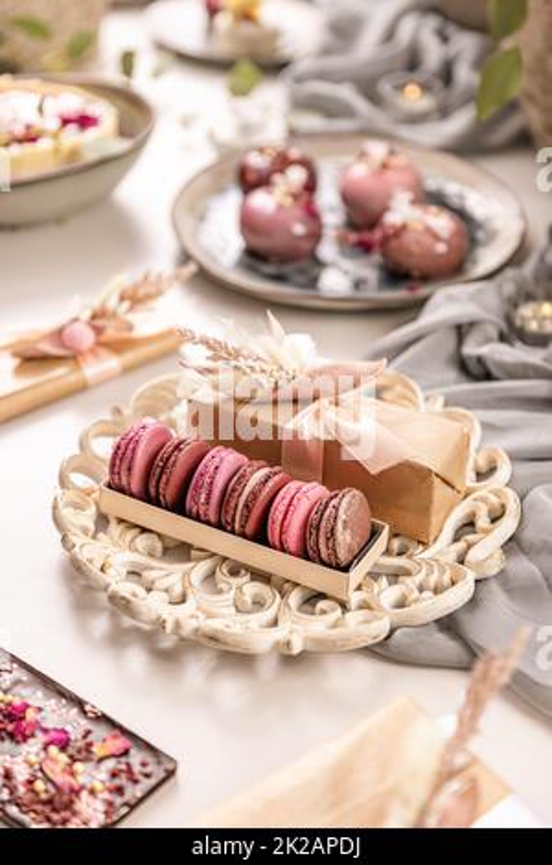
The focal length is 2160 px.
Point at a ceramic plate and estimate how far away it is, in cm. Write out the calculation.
Position in the image: (335, 262)
Edge pixels: (181, 240), (523, 225)
Size in pixels = sqrt((523 - 181)^2 + (240 - 225)^2) = 342 px
Physical size: about 28.7 cm
Depth = focal length * physical size / size in pixels = 2160 * 28.7 / 342 = 181.3 cm
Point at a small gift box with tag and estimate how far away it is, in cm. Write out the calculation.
Position in the image: (337, 437)
Edge pixels: (186, 378), (462, 484)
Size in pixels = sqrt((462 - 186)^2 + (484 - 378)^2) = 296 px
Physical size: about 19.2 cm
Depth = focal length * physical size / size in pixels = 2160 * 19.2 / 296 = 140.1 cm
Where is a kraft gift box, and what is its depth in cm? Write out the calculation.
Position in the image: (359, 781)
Edge pixels: (194, 821), (473, 759)
Size in pixels = sqrt((473 - 194)^2 + (821 - 759)^2) = 286 px
Physical size: about 16.0 cm
Depth = focal length * physical size / size in pixels = 2160 * 16.0 / 286 = 120.8 cm
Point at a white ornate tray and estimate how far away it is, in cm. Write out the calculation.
Position in the image: (260, 597)
Edge pixels: (65, 545), (503, 560)
Size in pixels = sqrt((503 - 65)^2 + (560 - 545)^2) = 438 px
Physical size: about 27.7 cm
Depth = focal length * physical size / size in pixels = 2160 * 27.7 / 438 = 136.6 cm
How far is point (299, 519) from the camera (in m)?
1.35
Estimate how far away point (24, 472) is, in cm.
151.2
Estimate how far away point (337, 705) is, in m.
1.31
